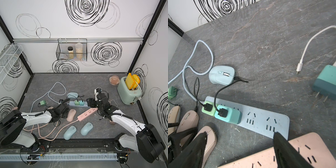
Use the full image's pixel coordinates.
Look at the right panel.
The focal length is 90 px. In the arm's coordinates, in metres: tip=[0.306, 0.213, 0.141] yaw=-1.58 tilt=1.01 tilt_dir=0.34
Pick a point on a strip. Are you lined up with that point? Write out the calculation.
Strip: at (260, 120)
Spot straight below the gripper: (267, 135)
Gap right in the picture ≈ -0.009 m
Gap up in the picture ≈ 0.025 m
Picture right, in the arm's axes = (cos(yaw), sin(yaw)) = (cos(-1.58), sin(-1.58)) = (-0.009, -1.000)
Picture up, in the arm's axes = (-sin(yaw), cos(yaw)) = (1.000, -0.009)
Move = gap right × picture right + gap up × picture up = -0.009 × (-0.009, -1.000) + 0.025 × (1.000, -0.009) = (0.025, 0.009) m
New position = tip + move = (0.306, 0.213) + (0.025, 0.009) = (0.331, 0.222) m
Distance to move = √(0.025² + 0.009²) = 0.027 m
Lined up (within 0.02 m)? 0.027 ≥ 0.02, so no
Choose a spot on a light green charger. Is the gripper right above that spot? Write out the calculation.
Light green charger: at (210, 113)
Spot straight below the gripper: (267, 135)
Gap right in the picture ≈ -0.102 m
Gap up in the picture ≈ 0.039 m
Picture right, in the arm's axes = (cos(yaw), sin(yaw)) = (cos(-1.58), sin(-1.58)) = (-0.009, -1.000)
Picture up, in the arm's axes = (-sin(yaw), cos(yaw)) = (1.000, -0.009)
Move = gap right × picture right + gap up × picture up = -0.102 × (-0.009, -1.000) + 0.039 × (1.000, -0.009) = (0.040, 0.102) m
New position = tip + move = (0.306, 0.213) + (0.040, 0.102) = (0.346, 0.315) m
Distance to move = √(0.040² + 0.102²) = 0.110 m
Lined up (within 0.02 m)? 0.110 ≥ 0.02, so no
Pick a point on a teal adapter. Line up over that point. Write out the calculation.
Teal adapter: at (333, 81)
Spot straight below the gripper: (267, 135)
Gap right in the picture ≈ 0.122 m
Gap up in the picture ≈ 0.078 m
Picture right, in the arm's axes = (cos(yaw), sin(yaw)) = (cos(-1.58), sin(-1.58)) = (-0.009, -1.000)
Picture up, in the arm's axes = (-sin(yaw), cos(yaw)) = (1.000, -0.009)
Move = gap right × picture right + gap up × picture up = 0.122 × (-0.009, -1.000) + 0.078 × (1.000, -0.009) = (0.077, -0.123) m
New position = tip + move = (0.306, 0.213) + (0.077, -0.123) = (0.383, 0.090) m
Distance to move = √(0.077² + (-0.123)²) = 0.145 m
Lined up before the move (within 0.02 m)? 0.145 ≥ 0.02, so no
